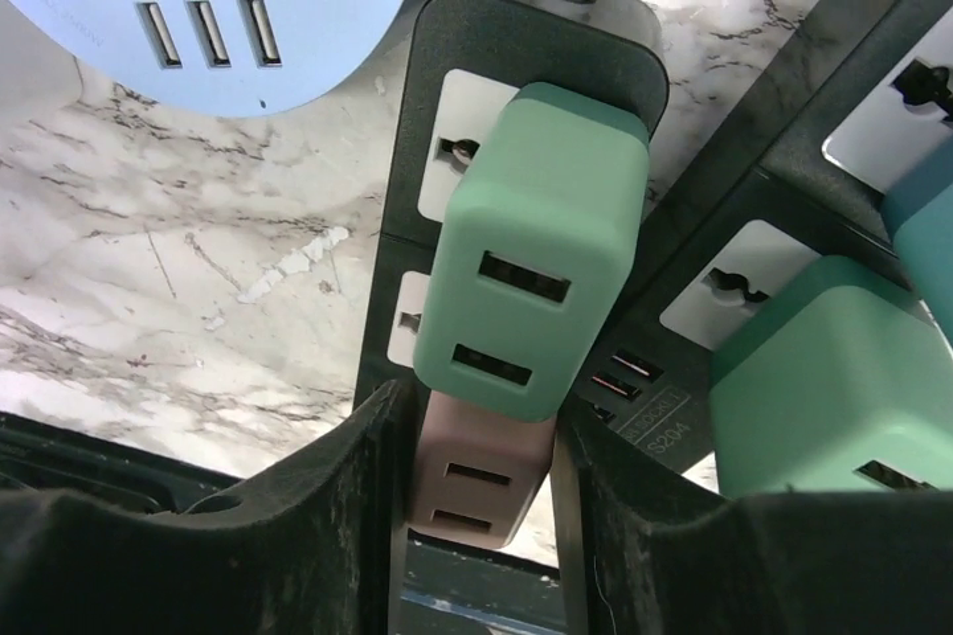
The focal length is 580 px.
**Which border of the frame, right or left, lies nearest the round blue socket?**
left

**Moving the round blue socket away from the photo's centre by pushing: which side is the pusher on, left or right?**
right

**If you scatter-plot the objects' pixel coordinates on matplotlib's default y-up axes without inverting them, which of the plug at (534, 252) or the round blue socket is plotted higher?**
the plug

